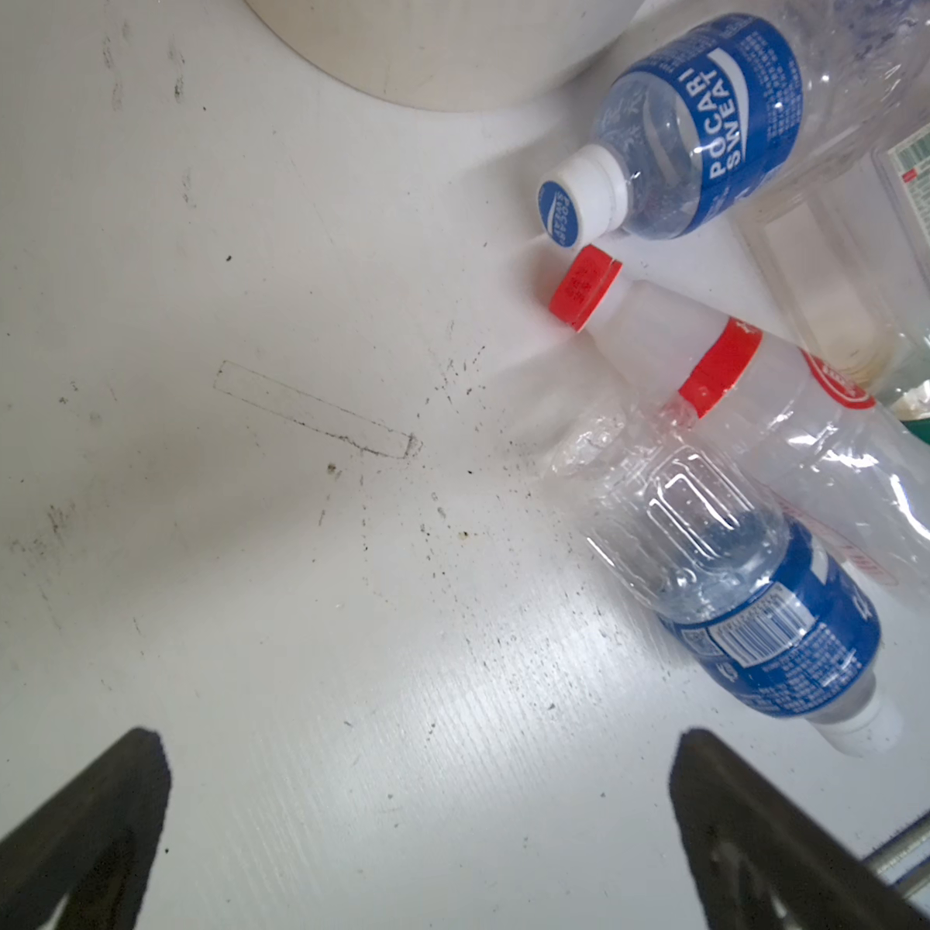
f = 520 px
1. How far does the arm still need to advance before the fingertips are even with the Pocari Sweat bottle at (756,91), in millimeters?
around 151 mm
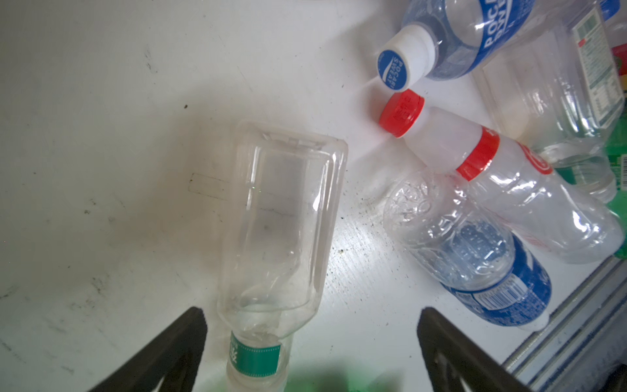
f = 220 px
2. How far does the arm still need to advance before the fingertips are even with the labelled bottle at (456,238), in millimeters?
around 48 mm
